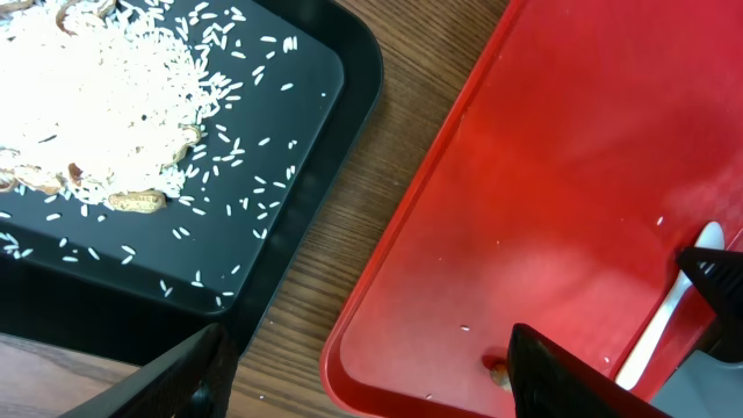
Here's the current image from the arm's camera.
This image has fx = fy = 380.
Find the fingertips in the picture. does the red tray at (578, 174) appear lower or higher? In the picture, the red tray at (578, 174) appears higher than the fingertips.
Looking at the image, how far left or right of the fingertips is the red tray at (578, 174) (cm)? Something like 14 cm to the right.
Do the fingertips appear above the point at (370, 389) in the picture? Yes.
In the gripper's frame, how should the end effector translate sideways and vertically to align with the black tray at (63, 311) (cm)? Move 15 cm to the left and 5 cm down.
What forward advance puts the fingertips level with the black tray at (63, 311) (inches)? Still 3 in.
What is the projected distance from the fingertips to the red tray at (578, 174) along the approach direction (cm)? About 16 cm, forward only.
